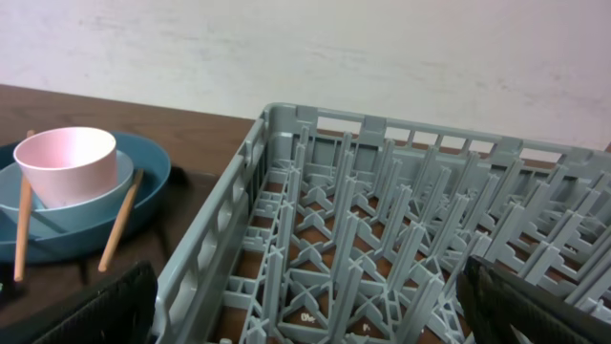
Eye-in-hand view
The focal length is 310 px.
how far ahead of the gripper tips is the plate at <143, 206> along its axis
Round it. 18 centimeters
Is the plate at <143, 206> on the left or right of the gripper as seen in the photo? Left
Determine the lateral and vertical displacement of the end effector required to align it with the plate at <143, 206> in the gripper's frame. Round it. Left 15 centimeters; down 8 centimeters
